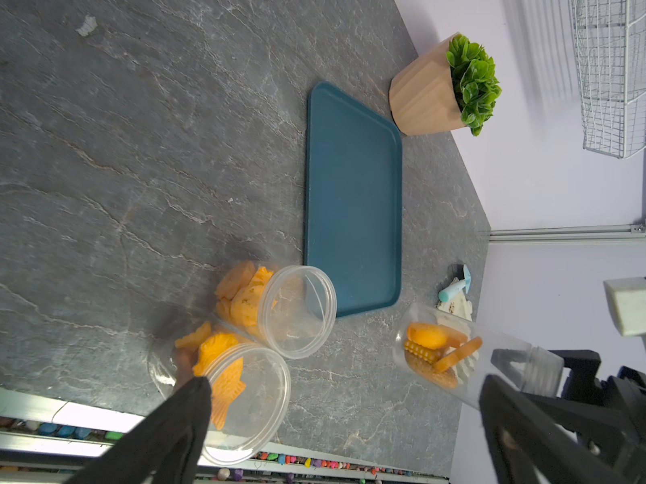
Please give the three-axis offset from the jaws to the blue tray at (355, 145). right: 3 cm, then up: 2 cm, then forward: 37 cm
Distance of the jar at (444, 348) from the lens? 23 cm
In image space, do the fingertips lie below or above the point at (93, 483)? above
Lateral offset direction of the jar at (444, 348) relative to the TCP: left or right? right
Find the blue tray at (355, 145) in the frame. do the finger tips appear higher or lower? lower
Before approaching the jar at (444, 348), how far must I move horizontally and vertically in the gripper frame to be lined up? right: 9 cm, then down: 9 cm
